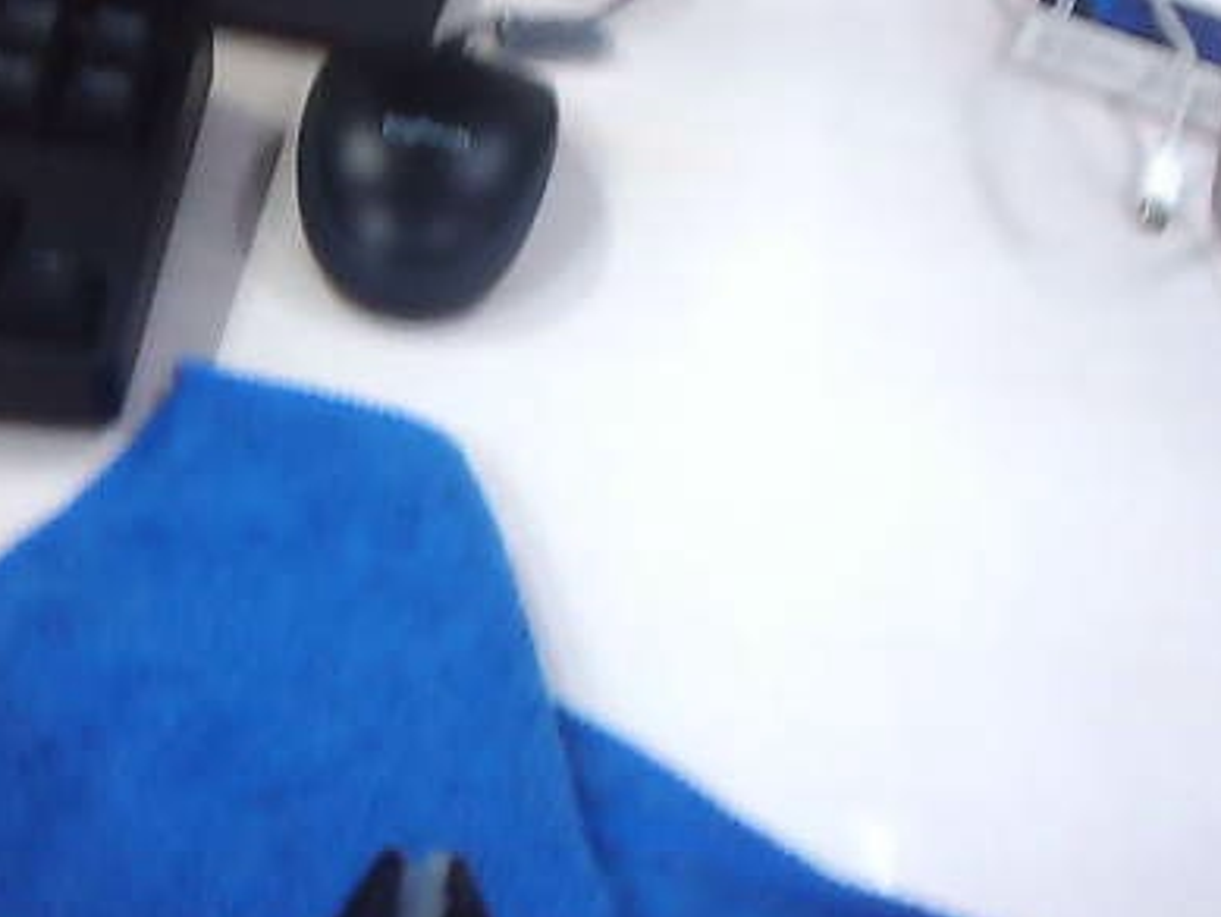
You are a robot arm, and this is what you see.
Would the black mouse go between two walls 2.6 cm apart? (Y/N)

N

How far is the black mouse from me, looking through this camera? Use cm.

32.1 cm

What distance is there between the black mouse @ (x=425, y=155) and the bright blue rag @ (x=54, y=808)? Use cm.

16.2 cm

